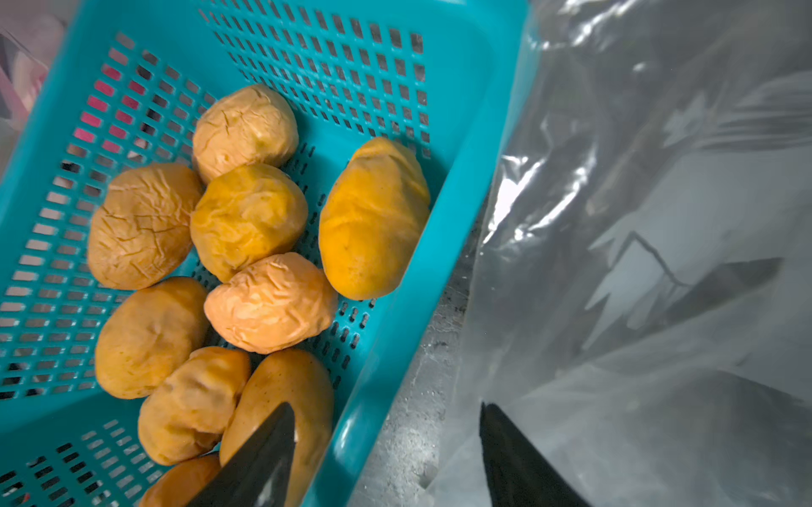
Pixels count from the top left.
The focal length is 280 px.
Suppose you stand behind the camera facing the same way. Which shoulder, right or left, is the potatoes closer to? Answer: left
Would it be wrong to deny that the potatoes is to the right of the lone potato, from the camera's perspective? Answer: no
